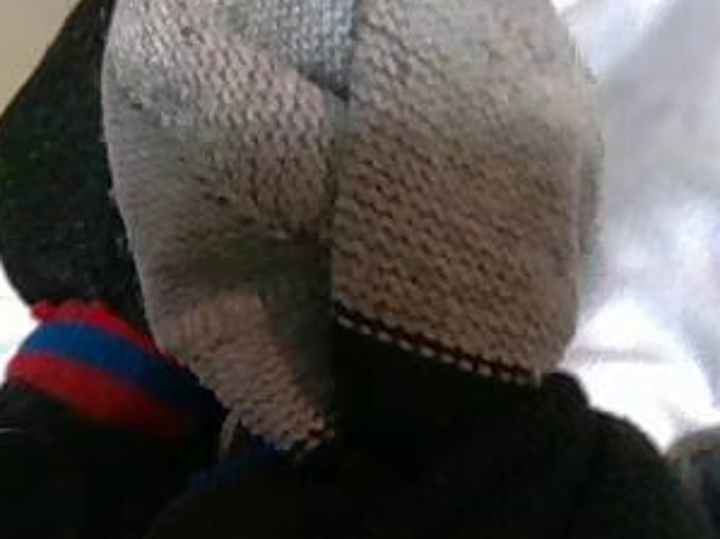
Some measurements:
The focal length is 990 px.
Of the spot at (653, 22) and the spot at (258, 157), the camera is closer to the spot at (258, 157).
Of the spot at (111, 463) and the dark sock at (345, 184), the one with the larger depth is the spot at (111, 463).
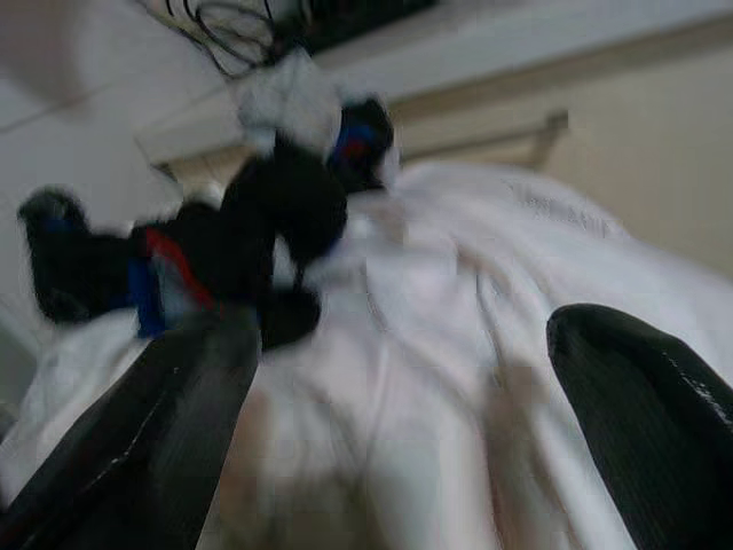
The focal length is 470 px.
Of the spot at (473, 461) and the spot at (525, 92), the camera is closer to the spot at (473, 461).
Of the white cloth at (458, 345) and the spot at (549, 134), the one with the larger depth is the spot at (549, 134).
